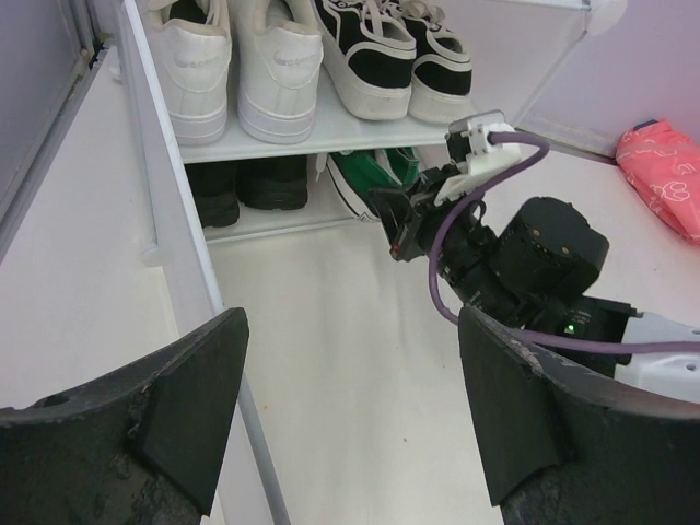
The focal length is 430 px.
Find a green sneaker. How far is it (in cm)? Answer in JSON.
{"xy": [358, 172], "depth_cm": 51.0}
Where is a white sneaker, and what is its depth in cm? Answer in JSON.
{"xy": [280, 44], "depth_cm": 33.9}
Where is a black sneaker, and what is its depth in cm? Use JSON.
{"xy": [368, 46], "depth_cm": 43.1}
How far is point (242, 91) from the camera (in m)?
0.387
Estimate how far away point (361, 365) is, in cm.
49.0
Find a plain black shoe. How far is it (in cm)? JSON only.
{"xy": [212, 179], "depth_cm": 45.4}
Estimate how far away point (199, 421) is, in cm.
10.4
